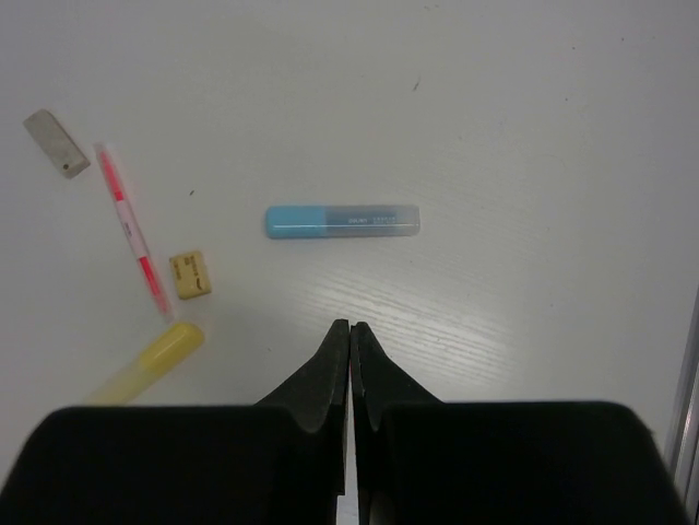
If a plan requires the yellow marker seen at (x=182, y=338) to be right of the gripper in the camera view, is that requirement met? no
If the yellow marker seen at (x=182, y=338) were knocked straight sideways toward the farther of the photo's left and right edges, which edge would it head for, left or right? right
